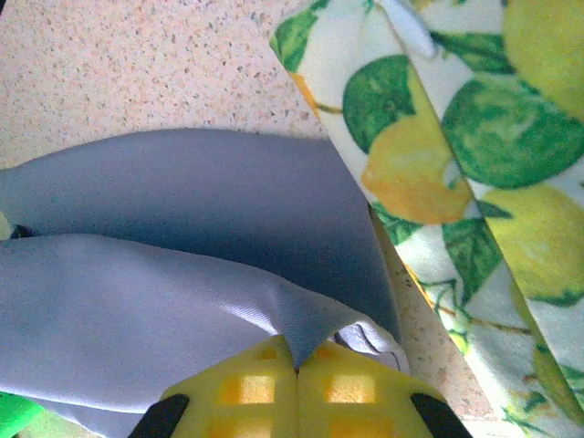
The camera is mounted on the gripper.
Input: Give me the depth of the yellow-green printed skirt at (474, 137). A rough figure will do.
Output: Roughly 0.06 m.
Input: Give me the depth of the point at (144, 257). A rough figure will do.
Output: Roughly 0.19 m.
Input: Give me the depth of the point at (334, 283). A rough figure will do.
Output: Roughly 0.15 m.
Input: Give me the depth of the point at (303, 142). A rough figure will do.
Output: Roughly 0.15 m.
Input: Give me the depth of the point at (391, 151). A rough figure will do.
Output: Roughly 0.07 m.
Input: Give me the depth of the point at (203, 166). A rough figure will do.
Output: Roughly 0.19 m.
